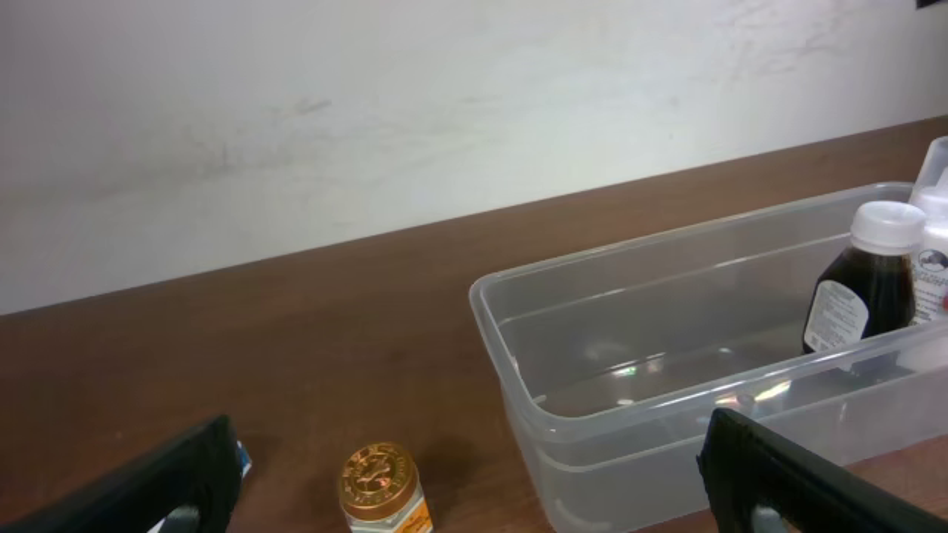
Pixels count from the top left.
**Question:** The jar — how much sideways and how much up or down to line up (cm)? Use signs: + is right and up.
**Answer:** [-4.3, -12.8]

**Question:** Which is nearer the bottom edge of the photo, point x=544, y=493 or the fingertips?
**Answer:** point x=544, y=493

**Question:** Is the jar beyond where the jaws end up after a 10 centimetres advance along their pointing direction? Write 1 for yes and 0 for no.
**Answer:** 0

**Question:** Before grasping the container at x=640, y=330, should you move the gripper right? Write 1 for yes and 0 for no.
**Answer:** 1

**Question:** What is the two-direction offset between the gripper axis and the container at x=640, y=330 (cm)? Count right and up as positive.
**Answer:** [11.7, -11.7]

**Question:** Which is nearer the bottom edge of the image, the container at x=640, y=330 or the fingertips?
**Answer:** the fingertips

